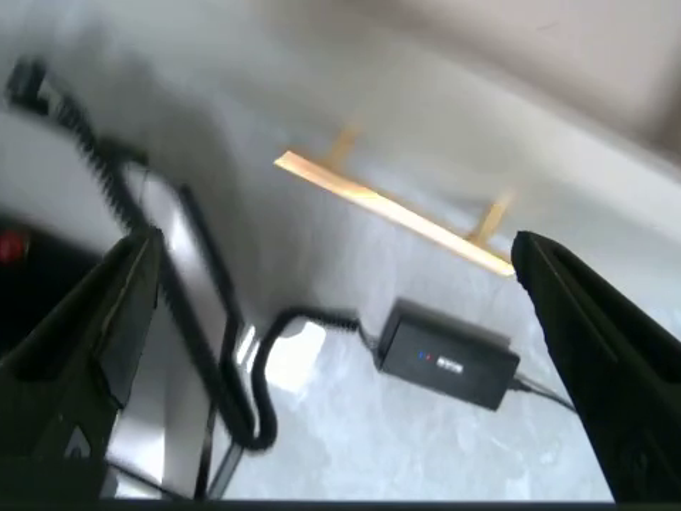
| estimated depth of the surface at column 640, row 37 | 32.2 cm |
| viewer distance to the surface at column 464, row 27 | 31.3 cm |
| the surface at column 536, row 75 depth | 32.3 cm |
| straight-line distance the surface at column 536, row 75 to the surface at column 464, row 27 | 6.0 cm |
